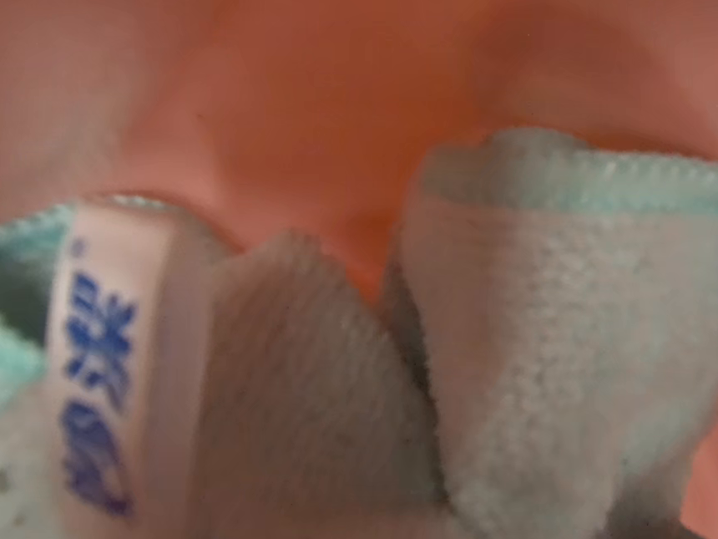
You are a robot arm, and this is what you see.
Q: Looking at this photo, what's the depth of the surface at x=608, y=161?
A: I'd say 2.8 in.
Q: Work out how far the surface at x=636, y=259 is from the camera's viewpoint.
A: The surface at x=636, y=259 sits about 2.8 in away.
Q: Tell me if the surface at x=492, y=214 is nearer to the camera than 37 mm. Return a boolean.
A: false
